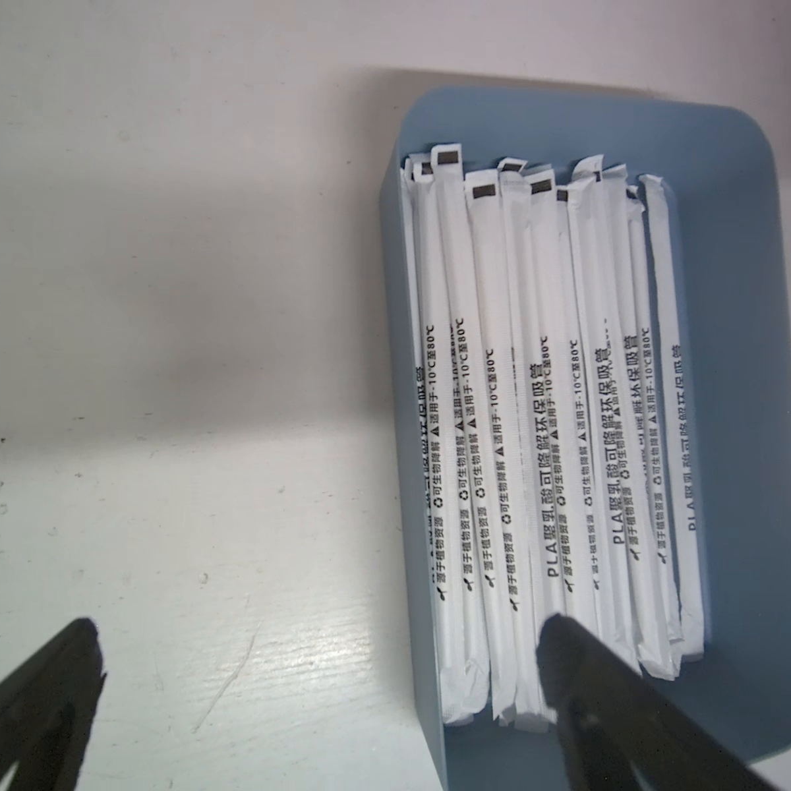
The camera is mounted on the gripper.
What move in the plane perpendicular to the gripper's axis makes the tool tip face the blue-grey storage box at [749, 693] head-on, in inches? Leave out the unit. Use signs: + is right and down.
(8.0, 5.2)
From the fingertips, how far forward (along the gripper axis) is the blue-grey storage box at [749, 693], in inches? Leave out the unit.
2.7
